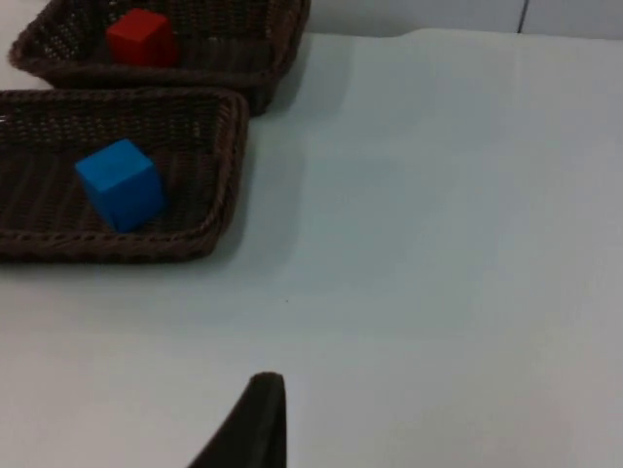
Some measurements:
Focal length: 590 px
1. If one arm comes in from the left edge of the photo and another from the right, which arm is farther from the basket at (191, 129), right or left?
Right.
2. Ignoring the half of the frame that the red cube at (141, 39) is missing from, which half remains to look at, right or left?
Left.
3. Which way must the camera pan, left or right, for the blue cube at (120, 177) to arrive at the middle of the frame?
Left.
